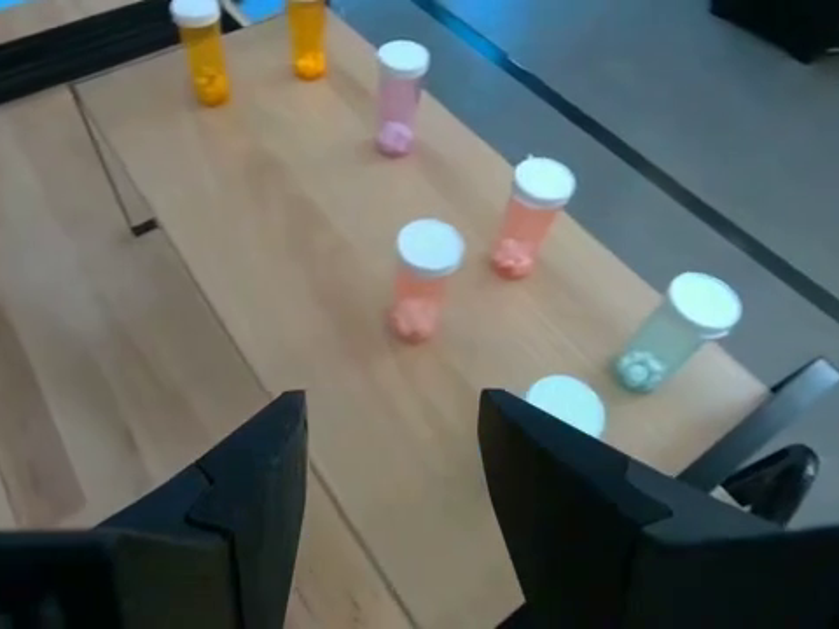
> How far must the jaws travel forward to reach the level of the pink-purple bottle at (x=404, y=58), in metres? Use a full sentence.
Moving straight along its axis, the tool tip reaches the level of the pink-purple bottle at (x=404, y=58) after 0.228 metres.
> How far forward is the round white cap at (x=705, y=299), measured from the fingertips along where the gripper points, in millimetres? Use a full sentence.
In the gripper's forward direction, the gap from the tips to the round white cap at (x=705, y=299) measures 107 millimetres.
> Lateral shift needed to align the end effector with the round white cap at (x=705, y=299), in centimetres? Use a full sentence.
The arm's lateral step to align the jaws with the round white cap at (x=705, y=299) is 12.5 centimetres right.
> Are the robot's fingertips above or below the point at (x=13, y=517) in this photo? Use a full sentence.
In the photo, the robot's fingertips are above the point at (x=13, y=517).
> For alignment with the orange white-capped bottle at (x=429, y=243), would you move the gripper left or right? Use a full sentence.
Relative to the end effector, the orange white-capped bottle at (x=429, y=243) falls on the right.
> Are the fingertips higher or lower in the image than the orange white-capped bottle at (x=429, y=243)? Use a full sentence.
The fingertips are lower in the image.
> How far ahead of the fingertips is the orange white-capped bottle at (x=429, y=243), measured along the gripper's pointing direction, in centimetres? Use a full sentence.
Ignoring sideways offset, the orange white-capped bottle at (x=429, y=243) is ahead of the fingertips along the gripper's pointing direction by 12.7 centimetres.
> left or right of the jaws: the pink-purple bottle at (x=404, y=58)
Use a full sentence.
From the hand's current position, the pink-purple bottle at (x=404, y=58) is to the right.
